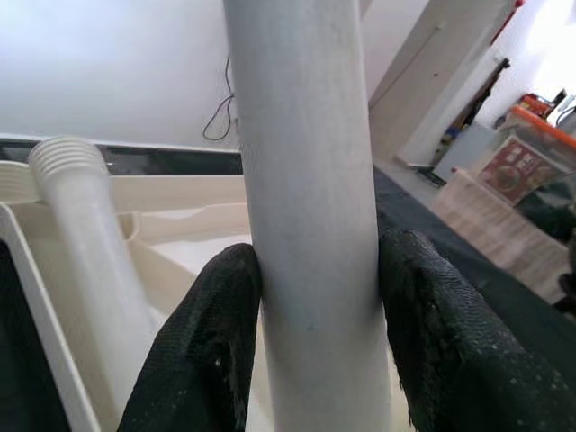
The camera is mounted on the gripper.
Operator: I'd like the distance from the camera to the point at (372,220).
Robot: In camera coordinates, the point at (372,220) has a depth of 9.0 cm.
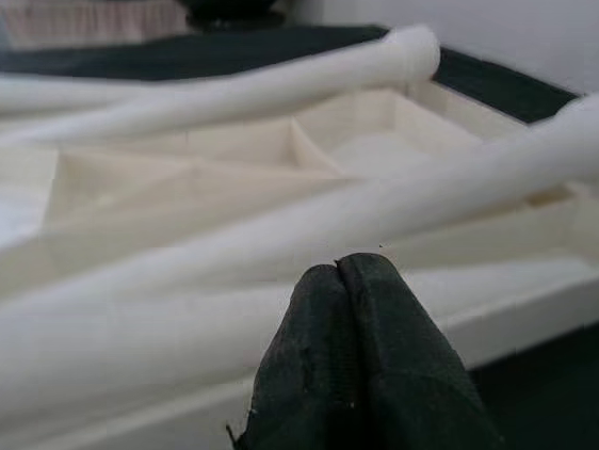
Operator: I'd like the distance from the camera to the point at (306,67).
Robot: In camera coordinates, the point at (306,67) has a depth of 36.1 cm.
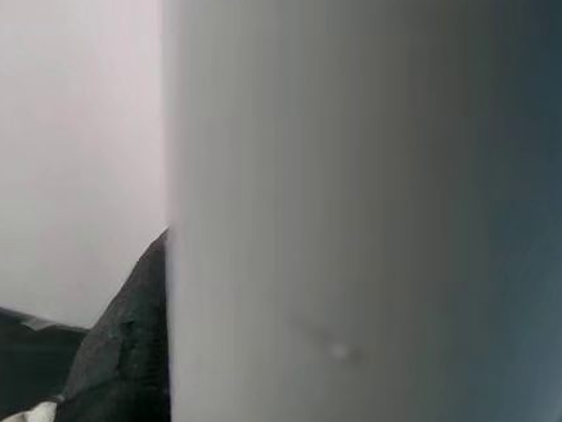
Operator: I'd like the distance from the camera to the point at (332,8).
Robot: In camera coordinates, the point at (332,8) has a depth of 4.7 cm.
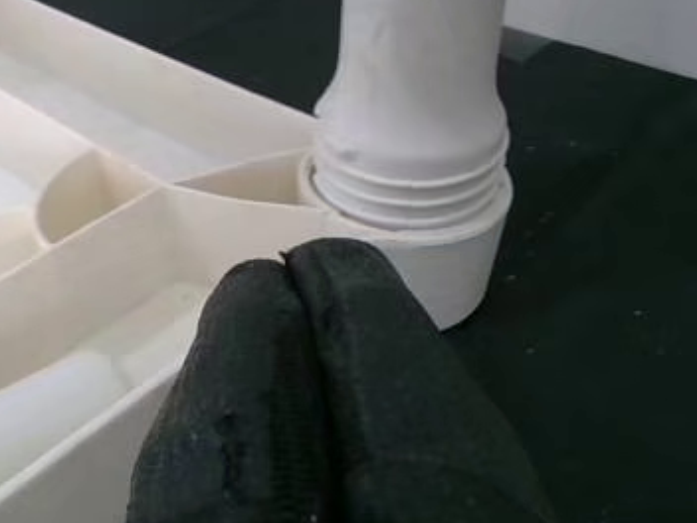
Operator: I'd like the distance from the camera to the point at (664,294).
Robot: In camera coordinates, the point at (664,294) has a depth of 24.8 cm.
